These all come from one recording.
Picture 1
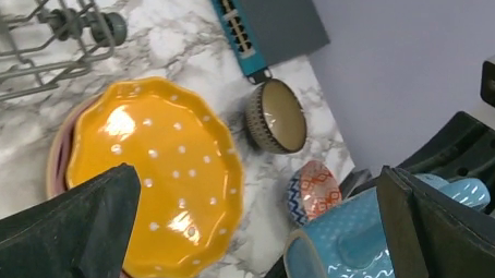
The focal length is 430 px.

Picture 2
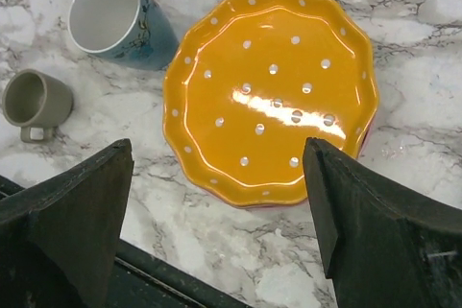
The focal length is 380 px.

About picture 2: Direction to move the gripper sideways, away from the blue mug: right.
